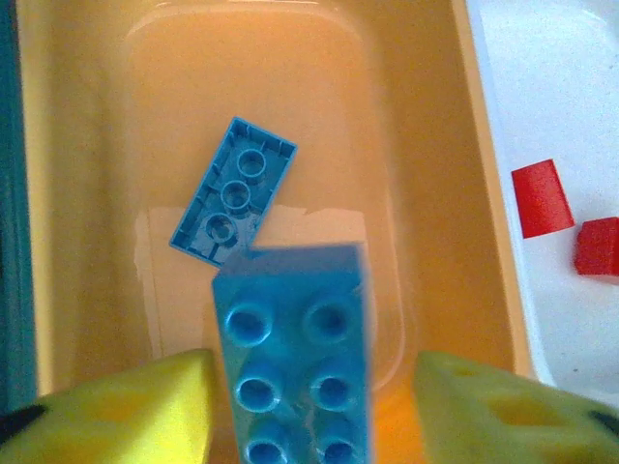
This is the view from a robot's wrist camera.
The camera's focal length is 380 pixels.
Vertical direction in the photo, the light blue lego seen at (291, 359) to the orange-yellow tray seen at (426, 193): up.
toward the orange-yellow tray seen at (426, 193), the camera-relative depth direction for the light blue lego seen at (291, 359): farther
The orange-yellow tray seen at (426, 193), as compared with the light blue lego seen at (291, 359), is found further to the right in the image.
